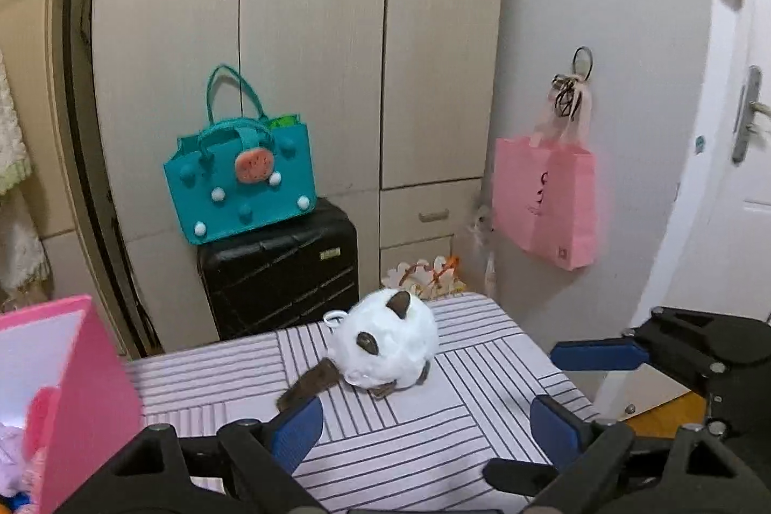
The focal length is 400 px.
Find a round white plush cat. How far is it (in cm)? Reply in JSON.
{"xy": [388, 345], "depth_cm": 27.8}
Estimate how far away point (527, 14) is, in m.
0.849
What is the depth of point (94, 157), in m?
0.775
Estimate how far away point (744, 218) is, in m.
0.710
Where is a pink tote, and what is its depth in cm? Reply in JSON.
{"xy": [547, 201], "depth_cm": 86.2}
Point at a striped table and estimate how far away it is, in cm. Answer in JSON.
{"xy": [418, 448], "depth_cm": 27.0}
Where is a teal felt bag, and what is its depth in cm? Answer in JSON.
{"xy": [241, 190], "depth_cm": 71.6}
